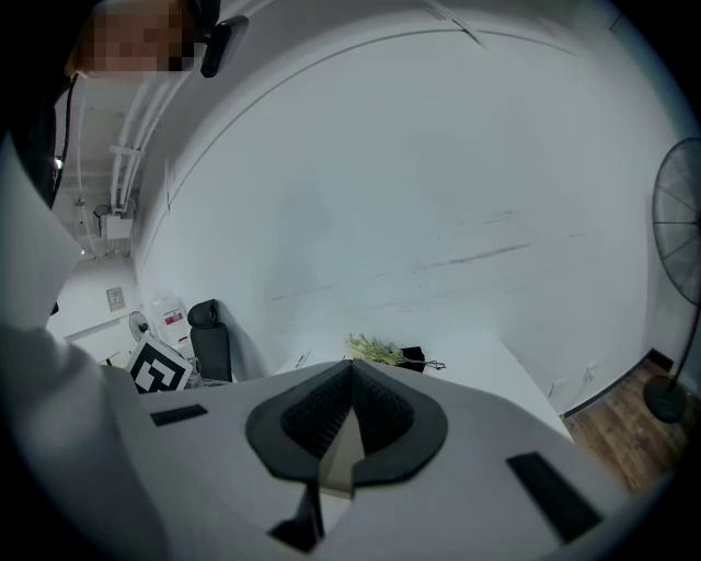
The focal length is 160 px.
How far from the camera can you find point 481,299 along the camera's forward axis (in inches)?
18.39

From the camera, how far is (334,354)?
674 mm

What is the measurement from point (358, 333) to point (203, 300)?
119.5 centimetres

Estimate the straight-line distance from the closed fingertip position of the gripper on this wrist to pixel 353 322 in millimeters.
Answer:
530

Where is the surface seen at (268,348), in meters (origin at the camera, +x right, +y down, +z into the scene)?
(-0.451, 0.391, 0.809)

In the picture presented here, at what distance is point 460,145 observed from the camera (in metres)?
0.400

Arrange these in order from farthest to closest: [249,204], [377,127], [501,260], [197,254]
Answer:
[197,254] → [249,204] → [377,127] → [501,260]

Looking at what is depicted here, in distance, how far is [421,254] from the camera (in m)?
0.509

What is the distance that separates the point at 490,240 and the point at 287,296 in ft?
2.622

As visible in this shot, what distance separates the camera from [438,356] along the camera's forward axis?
0.506 meters

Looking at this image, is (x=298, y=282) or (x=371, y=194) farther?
(x=298, y=282)

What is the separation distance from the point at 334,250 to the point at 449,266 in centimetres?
39.9

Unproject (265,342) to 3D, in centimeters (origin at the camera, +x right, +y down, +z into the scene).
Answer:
(-46.6, 35.3, 80.6)

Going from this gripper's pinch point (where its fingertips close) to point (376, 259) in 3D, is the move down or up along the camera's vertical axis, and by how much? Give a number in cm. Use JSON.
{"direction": "up", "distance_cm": 11.6}

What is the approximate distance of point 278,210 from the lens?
64.6 cm

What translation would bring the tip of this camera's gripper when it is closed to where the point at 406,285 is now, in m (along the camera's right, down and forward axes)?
(0.193, -0.026, 0.432)

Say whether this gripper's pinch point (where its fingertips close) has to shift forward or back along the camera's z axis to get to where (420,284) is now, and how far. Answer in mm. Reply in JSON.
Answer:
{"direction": "forward", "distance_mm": 419}

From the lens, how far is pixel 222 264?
2.707 ft

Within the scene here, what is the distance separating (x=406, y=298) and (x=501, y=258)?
347mm

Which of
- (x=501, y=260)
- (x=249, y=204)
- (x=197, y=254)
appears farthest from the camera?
(x=197, y=254)

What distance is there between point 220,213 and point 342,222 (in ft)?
2.531

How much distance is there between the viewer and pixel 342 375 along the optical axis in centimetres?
9.4

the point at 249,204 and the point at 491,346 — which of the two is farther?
the point at 249,204

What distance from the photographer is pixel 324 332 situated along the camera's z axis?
0.671m

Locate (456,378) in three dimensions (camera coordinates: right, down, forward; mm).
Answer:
(304, 293, 389)

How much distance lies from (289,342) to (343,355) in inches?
11.01
